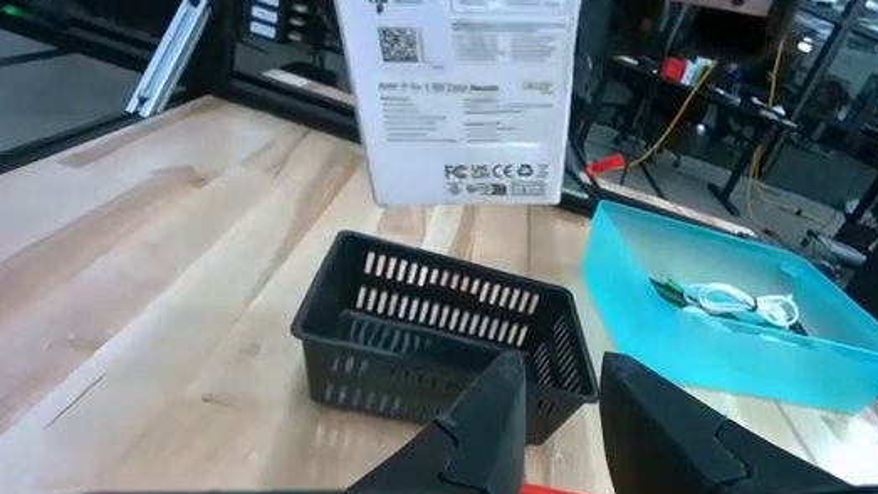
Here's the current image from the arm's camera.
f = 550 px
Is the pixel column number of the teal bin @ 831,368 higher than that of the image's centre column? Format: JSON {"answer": "yes"}
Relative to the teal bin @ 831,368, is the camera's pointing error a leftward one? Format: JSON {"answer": "yes"}
